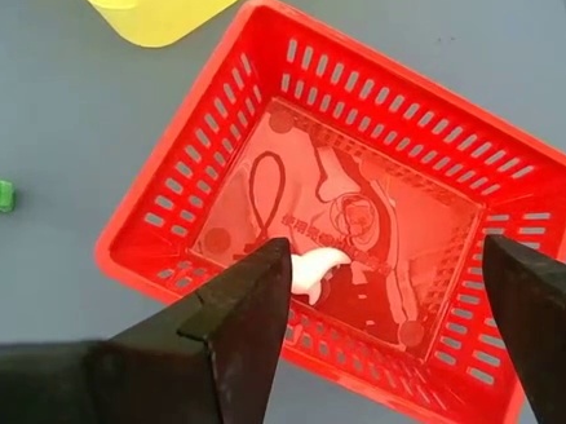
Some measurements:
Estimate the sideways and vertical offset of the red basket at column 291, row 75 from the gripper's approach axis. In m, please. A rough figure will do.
left: 0.03, then up: 0.04

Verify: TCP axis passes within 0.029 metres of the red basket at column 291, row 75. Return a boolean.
false

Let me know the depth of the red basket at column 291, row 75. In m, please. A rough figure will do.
0.19

